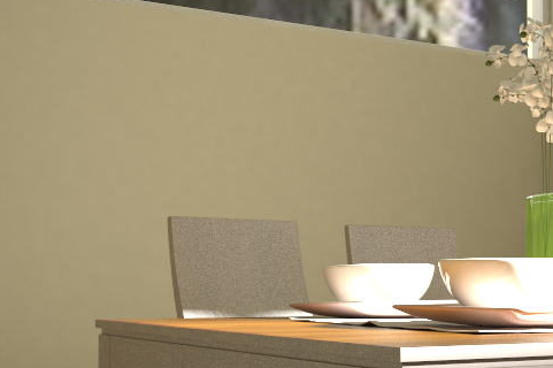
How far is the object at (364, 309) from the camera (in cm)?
212.5
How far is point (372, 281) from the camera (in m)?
2.075
